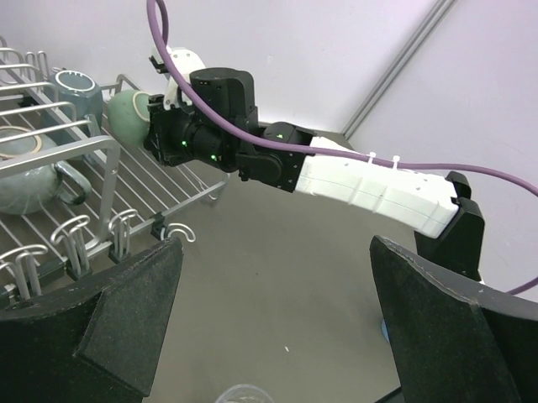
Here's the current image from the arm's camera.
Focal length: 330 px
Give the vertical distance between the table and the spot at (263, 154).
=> 9.7 in
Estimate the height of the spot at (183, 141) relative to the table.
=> 7.0 in
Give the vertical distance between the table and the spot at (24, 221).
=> 1.2 in
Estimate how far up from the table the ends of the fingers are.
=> 13.5 in
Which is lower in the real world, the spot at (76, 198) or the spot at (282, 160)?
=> the spot at (76, 198)
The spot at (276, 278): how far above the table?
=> 0.0 in
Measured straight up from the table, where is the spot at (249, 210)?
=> 0.0 in
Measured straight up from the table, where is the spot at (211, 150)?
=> 8.1 in
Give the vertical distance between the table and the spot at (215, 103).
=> 10.3 in
